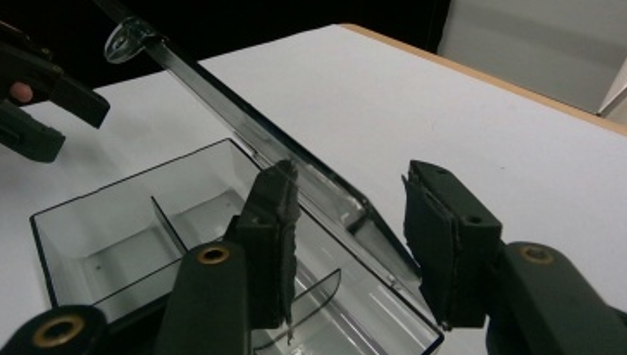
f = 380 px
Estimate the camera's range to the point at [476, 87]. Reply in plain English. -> Roughly 40.7 centimetres from the viewpoint.
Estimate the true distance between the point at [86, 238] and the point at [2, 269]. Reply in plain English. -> I'd say 5.6 centimetres.
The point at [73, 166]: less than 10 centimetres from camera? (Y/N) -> N
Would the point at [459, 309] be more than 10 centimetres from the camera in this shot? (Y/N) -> N
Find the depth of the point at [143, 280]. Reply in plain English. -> About 21.9 centimetres.
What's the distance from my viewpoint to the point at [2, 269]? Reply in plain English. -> About 23.2 centimetres.
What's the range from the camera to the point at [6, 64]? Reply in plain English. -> Roughly 26.6 centimetres.
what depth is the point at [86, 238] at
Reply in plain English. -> The depth is 23.0 centimetres.
